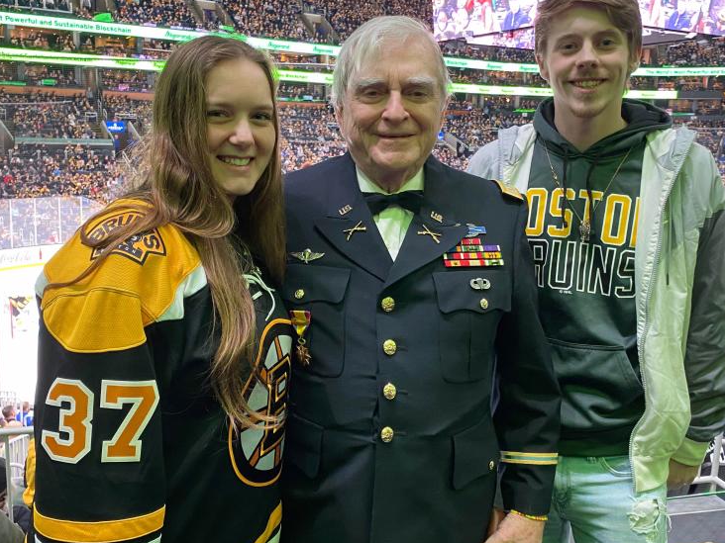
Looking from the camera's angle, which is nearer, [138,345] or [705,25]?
[138,345]

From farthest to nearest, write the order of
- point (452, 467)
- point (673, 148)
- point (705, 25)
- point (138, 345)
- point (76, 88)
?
point (76, 88), point (705, 25), point (673, 148), point (452, 467), point (138, 345)

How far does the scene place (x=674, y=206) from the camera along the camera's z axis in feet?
6.29

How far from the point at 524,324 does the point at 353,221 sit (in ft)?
1.56

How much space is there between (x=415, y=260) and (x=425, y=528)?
0.58m

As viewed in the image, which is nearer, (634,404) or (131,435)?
(131,435)

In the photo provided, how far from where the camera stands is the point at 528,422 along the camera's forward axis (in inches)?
69.4

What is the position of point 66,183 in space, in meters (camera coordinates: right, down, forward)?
(-8.14, -2.43, 19.81)

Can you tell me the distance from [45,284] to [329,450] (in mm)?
683

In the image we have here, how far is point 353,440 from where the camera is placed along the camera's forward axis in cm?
157

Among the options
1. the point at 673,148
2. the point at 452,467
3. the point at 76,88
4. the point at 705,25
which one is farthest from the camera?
the point at 76,88

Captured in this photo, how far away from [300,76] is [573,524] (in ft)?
94.7

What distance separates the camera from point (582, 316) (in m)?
1.96

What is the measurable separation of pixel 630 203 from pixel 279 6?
108 ft

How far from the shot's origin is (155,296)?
130cm

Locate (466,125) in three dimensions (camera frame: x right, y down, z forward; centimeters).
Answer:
(501, -711, 3536)

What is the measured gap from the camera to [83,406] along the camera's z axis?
1.27m

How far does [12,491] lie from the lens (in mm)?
3564

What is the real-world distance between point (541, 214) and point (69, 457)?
1.35m

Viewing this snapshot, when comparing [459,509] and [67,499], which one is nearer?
[67,499]

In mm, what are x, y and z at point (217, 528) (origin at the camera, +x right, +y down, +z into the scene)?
(-292, 518, 1468)

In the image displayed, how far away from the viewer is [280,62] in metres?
30.1

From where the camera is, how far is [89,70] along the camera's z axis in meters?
26.8
